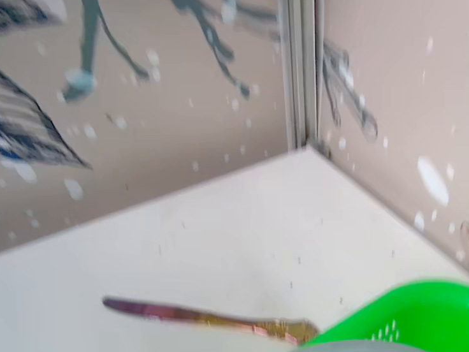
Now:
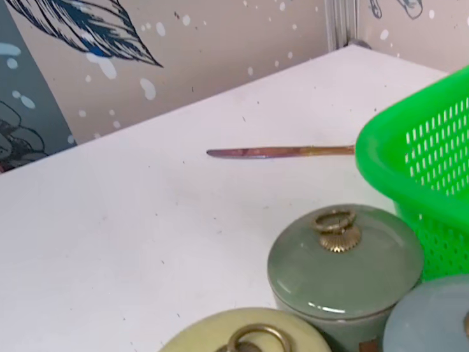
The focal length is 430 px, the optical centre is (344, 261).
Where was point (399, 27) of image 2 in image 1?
[355, 142]
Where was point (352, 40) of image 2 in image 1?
[311, 140]
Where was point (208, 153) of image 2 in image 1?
[106, 302]
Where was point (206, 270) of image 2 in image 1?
out of view
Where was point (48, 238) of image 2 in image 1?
out of view
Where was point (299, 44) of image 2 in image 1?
[254, 139]
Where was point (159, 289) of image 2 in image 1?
out of view
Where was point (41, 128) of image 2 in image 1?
out of view
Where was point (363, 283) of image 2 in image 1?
out of view
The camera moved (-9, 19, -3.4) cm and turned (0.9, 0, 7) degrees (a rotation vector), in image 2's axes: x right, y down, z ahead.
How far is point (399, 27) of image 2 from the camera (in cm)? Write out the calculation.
Same point in image 1: (355, 142)
Lens distortion: small, but non-square pixels can throw off triangulation
Depth by eye ≈ 69.2 cm
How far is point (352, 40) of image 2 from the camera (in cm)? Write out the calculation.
Same point in image 1: (311, 140)
Lens distortion: small, but non-square pixels can throw off triangulation
Depth by eye ≈ 75.1 cm
